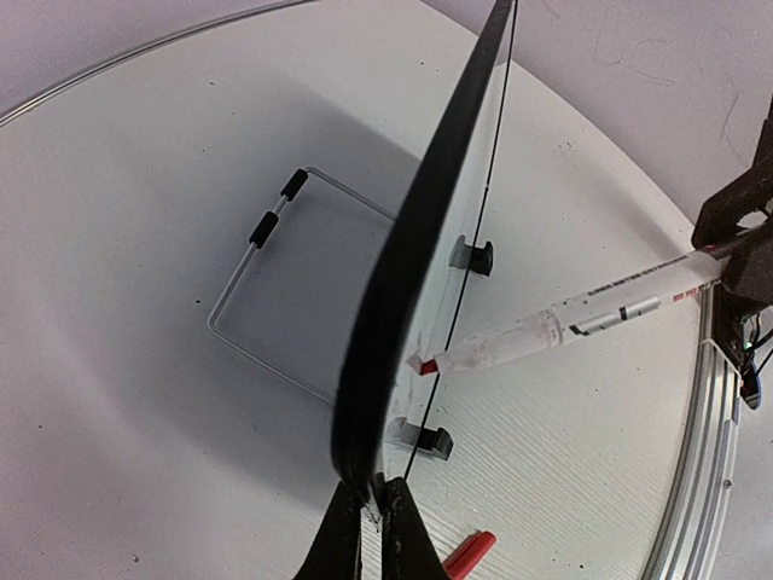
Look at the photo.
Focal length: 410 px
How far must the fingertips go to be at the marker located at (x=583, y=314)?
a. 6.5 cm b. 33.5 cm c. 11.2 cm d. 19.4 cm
a
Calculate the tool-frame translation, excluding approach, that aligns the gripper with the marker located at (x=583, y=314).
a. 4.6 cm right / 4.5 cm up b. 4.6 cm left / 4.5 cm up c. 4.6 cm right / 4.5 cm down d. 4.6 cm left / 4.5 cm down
a
